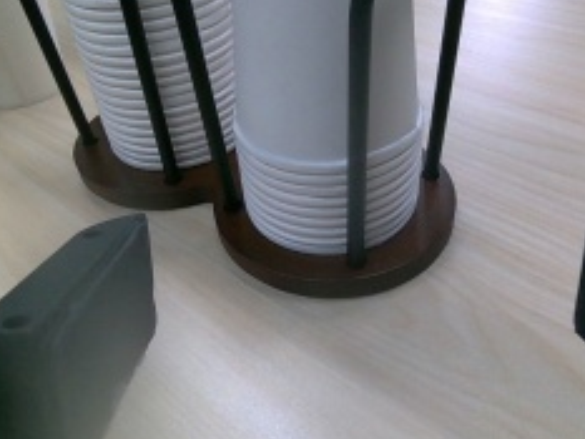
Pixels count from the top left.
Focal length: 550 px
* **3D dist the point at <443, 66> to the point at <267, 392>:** 13.8 cm
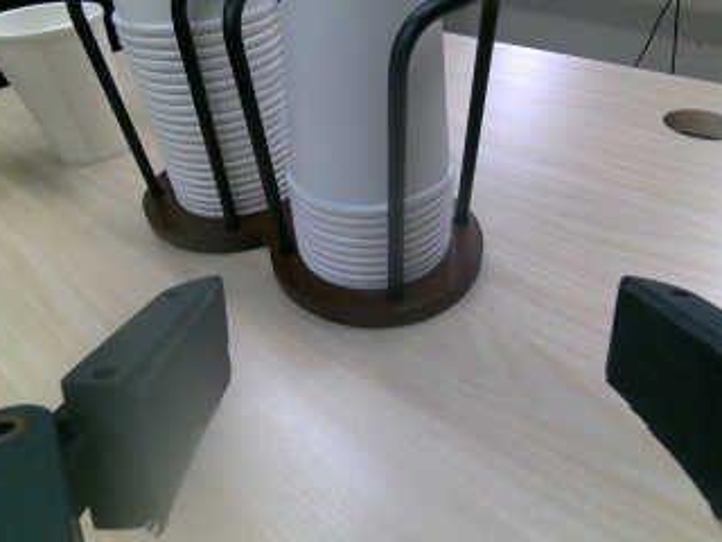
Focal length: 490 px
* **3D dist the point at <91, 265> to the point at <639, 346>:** 26.7 cm
